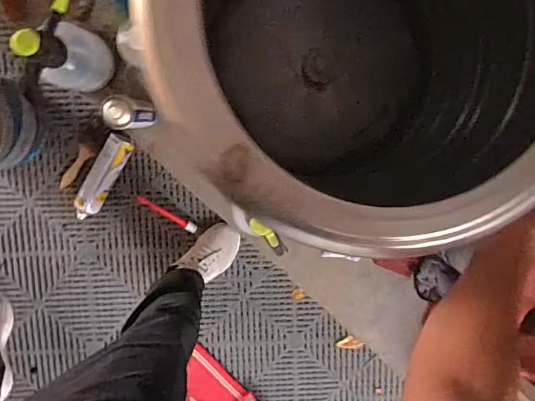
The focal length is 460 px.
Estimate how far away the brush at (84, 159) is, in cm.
120.6
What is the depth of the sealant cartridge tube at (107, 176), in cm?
118.5
